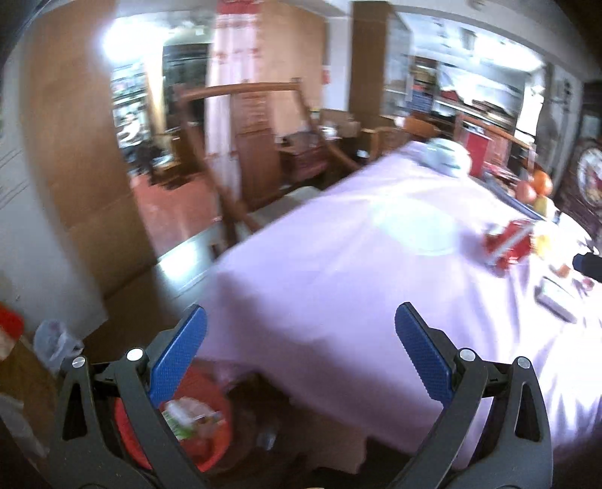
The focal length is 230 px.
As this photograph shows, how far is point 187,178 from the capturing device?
9.472 ft

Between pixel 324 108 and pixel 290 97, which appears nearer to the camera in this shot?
pixel 290 97

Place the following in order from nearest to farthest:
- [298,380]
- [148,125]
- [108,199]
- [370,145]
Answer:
1. [298,380]
2. [108,199]
3. [370,145]
4. [148,125]

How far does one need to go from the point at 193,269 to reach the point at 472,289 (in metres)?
1.448

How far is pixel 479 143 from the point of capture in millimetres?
518

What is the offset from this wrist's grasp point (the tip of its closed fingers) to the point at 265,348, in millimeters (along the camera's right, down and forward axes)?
(-34, 65, 65)

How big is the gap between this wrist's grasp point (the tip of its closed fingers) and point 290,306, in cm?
7.1

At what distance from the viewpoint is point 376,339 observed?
0.178 metres

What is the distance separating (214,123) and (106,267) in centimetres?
129.3

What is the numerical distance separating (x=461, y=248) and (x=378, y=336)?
8.69 inches

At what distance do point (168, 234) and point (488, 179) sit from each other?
219.7 cm

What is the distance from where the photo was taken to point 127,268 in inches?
49.64

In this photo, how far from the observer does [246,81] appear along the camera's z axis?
4.674 feet

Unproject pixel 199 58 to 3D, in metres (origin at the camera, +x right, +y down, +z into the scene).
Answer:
(-1.673, -2.988, 2.624)

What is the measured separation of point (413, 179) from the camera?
1.556ft

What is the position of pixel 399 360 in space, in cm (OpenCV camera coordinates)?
(8.1, 9.9, 16.1)

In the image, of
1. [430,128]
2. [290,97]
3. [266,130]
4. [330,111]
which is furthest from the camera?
[330,111]

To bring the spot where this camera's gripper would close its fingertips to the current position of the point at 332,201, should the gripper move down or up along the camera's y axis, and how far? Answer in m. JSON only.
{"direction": "up", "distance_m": 0.097}

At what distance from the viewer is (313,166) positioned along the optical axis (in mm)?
1906

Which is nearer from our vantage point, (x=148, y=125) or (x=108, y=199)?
(x=108, y=199)

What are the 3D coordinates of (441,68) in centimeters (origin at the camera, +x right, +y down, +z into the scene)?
(303.4, -374.2, 324.7)

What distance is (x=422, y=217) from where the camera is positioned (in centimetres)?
35.2

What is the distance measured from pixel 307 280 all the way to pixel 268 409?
45.0 centimetres

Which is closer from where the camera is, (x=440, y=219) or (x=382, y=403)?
(x=382, y=403)

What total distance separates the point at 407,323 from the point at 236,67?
1874 millimetres

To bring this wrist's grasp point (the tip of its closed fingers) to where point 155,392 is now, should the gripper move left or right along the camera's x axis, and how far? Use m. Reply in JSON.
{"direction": "left", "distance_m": 0.050}

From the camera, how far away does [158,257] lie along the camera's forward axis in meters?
1.552
